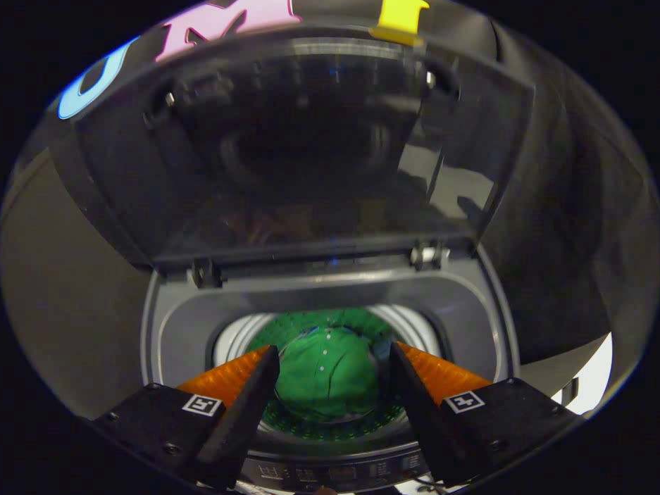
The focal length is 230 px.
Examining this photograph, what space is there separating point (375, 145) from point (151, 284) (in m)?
0.34

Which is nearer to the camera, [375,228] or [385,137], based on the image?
[385,137]

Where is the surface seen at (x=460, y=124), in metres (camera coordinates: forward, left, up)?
(0.153, -0.114, 0.127)

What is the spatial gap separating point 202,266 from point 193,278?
0.82 inches

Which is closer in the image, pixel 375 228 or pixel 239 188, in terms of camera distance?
pixel 239 188

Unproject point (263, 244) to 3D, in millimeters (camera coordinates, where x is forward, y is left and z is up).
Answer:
(245, 73, 4)

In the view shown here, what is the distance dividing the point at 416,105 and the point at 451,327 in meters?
0.28

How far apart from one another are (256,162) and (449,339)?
310mm

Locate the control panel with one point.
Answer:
(337,474)

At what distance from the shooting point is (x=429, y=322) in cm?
27.6

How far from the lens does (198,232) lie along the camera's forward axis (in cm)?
22.3

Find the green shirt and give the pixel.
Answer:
(322, 374)

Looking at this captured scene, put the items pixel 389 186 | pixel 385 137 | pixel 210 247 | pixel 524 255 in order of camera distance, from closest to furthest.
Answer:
pixel 385 137, pixel 389 186, pixel 210 247, pixel 524 255

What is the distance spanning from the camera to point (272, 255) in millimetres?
257

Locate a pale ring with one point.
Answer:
(231, 339)

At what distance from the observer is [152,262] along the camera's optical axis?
9.84 inches

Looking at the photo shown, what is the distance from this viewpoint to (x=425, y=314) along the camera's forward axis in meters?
0.28

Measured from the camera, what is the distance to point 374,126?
157 mm

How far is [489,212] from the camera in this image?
234 mm

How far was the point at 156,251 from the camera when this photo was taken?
0.24 metres

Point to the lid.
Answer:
[315,148]
